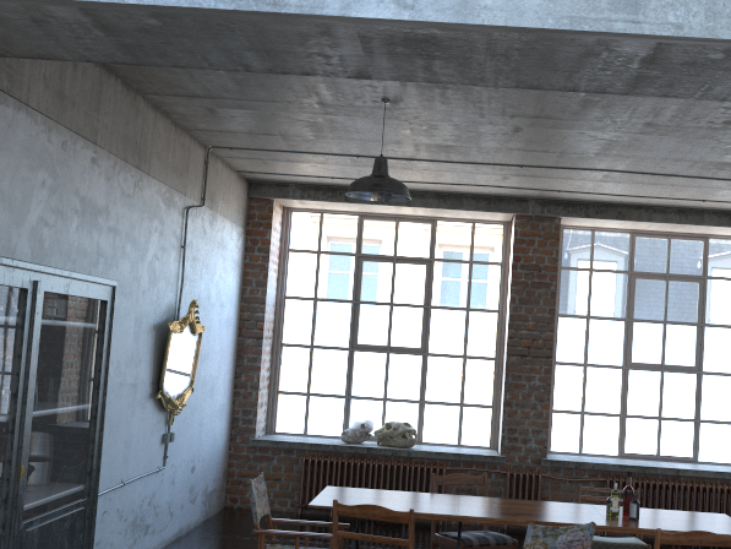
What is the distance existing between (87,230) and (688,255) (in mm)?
8299

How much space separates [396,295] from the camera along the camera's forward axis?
1379cm

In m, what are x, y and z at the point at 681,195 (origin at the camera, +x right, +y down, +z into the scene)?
(3.48, -0.87, 11.77)

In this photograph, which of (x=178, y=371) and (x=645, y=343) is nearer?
(x=178, y=371)

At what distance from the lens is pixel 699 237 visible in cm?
1347

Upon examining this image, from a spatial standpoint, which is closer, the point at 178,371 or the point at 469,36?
the point at 469,36

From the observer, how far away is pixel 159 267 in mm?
9655

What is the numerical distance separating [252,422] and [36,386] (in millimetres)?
7572

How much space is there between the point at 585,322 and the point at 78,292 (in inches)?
366

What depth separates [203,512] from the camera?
471 inches

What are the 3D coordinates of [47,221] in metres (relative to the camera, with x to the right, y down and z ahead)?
(-2.02, -0.34, 7.06)

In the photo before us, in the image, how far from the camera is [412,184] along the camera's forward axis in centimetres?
1248

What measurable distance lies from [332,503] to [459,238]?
21.7ft

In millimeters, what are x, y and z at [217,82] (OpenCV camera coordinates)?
(-1105, -1436, 8233)

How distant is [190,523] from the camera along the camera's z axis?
1139 cm

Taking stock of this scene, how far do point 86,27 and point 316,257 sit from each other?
8721mm

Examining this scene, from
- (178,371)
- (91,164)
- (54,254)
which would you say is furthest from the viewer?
(178,371)

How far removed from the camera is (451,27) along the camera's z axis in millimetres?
4769

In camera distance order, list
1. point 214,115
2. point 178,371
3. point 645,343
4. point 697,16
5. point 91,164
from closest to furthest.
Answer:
1. point 697,16
2. point 91,164
3. point 214,115
4. point 178,371
5. point 645,343

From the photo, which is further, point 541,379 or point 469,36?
point 541,379

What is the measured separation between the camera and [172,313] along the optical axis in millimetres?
10145

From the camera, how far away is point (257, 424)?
1313 centimetres

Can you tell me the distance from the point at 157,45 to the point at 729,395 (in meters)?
9.97
